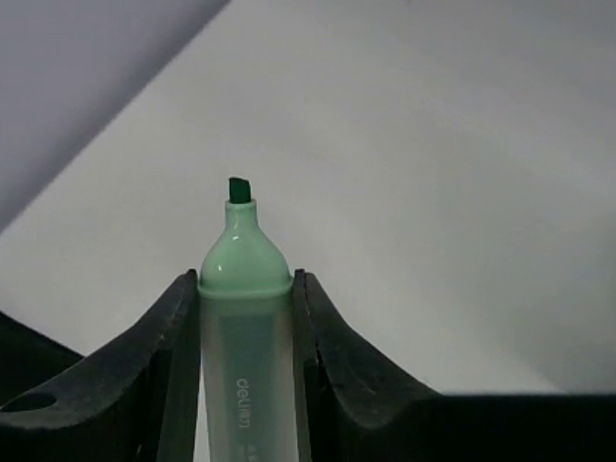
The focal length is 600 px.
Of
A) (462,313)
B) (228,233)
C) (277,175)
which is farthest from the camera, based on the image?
(277,175)

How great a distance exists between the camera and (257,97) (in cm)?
55.9

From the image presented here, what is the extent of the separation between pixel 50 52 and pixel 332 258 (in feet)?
1.125

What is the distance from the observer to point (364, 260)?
45.1 cm

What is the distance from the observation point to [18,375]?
21.5cm

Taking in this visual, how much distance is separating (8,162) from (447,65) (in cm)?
43.6

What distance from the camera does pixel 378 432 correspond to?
4.3 centimetres

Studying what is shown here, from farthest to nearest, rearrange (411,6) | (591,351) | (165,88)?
(165,88), (411,6), (591,351)

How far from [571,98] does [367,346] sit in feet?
1.379

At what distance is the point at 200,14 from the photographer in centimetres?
64.3

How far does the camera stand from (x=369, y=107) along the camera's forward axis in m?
0.511

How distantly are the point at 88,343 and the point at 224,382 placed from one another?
392 mm

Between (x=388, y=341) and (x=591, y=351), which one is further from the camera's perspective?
(x=388, y=341)

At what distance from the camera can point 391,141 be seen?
1.605 feet

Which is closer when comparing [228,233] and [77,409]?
[77,409]

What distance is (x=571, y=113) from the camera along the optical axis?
0.450 metres

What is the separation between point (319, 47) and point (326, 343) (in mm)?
503

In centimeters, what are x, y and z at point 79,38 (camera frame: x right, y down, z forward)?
(-22.5, -18.9, 56.6)

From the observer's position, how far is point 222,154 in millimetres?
542

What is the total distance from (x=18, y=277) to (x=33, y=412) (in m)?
0.552

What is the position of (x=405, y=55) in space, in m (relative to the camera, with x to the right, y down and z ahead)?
(0.085, -0.155, 0.525)

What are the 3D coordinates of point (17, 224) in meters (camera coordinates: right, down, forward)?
(-0.297, -0.007, 0.592)

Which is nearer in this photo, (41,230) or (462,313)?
(462,313)
